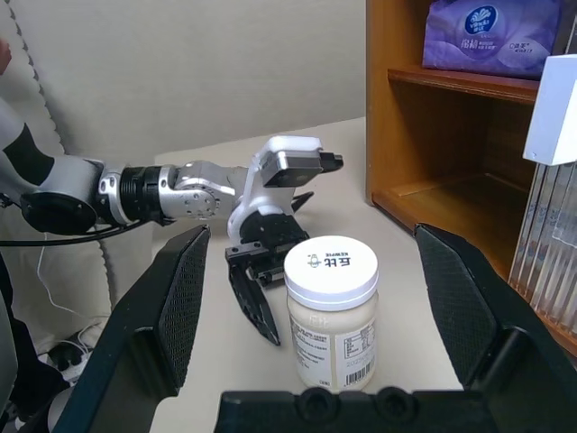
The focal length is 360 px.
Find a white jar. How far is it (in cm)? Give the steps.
Position in the image: (331, 271)
Endpoints: (289, 313), (375, 313)
Size in pixels = 375 - 289 = 86 px
Physical size ≈ 5.4 cm
Depth = focal length × physical size / size in pixels = 360 × 5.4 / 86 = 22.6 cm
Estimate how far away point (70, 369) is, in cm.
115.4
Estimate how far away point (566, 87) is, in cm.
19.6
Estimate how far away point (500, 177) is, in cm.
46.8
